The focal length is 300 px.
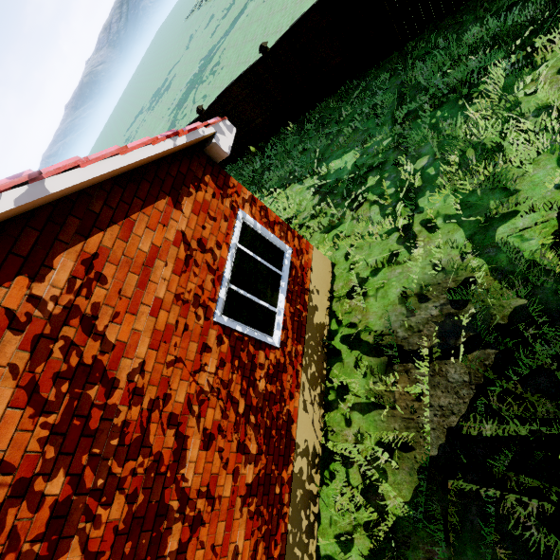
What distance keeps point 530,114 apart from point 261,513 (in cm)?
803

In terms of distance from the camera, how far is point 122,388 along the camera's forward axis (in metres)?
3.19

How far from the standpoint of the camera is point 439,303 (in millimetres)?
5174

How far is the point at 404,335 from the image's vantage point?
17.5 ft

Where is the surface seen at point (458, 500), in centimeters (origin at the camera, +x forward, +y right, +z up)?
(380, 229, -285)

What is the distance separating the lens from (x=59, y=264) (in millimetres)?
3018

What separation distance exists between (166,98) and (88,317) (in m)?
40.9

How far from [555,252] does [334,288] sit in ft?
12.2

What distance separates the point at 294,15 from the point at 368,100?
1212 cm

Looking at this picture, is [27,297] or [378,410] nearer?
[27,297]

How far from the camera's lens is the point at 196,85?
86.1ft

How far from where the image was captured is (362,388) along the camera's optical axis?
213 inches

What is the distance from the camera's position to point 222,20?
3250 centimetres

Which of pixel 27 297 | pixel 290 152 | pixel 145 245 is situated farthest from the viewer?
pixel 290 152

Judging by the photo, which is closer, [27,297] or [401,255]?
[27,297]

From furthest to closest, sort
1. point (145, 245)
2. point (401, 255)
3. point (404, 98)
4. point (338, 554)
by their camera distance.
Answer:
1. point (404, 98)
2. point (401, 255)
3. point (338, 554)
4. point (145, 245)

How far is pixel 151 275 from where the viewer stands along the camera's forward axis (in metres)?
3.72

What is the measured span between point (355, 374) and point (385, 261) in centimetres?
236

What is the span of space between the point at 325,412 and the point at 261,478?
1.82m

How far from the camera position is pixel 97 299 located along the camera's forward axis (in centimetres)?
320

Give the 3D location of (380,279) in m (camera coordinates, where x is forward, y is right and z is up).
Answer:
(6.15, 2.04, 0.01)

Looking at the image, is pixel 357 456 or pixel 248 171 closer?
pixel 357 456

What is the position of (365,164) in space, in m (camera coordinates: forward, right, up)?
(7.94, 2.21, 2.98)
